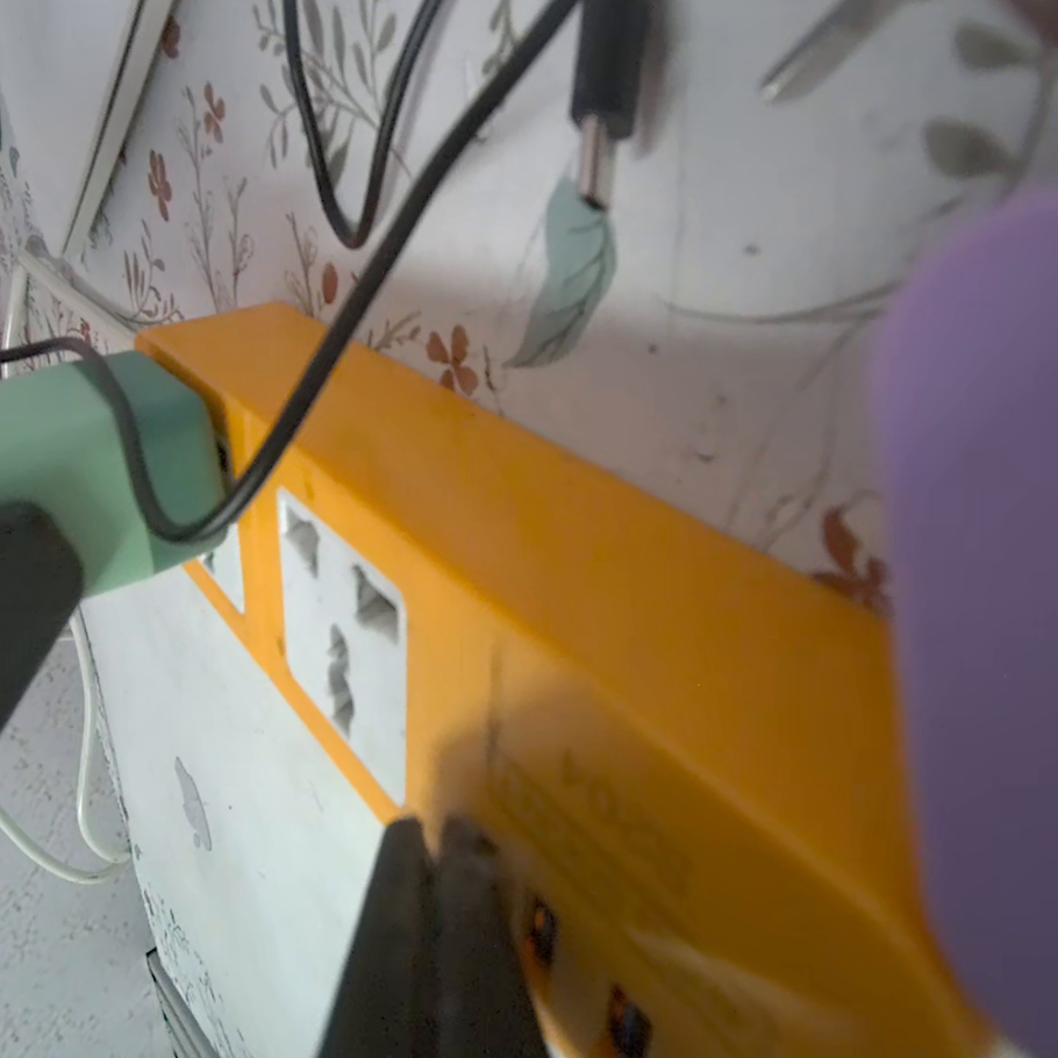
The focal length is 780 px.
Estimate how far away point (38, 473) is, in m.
0.111
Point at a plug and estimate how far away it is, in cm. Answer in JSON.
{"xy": [617, 7], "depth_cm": 8.2}
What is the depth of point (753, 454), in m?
0.087
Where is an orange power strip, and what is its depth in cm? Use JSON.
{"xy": [648, 694], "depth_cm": 7.0}
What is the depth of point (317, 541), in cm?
11.0
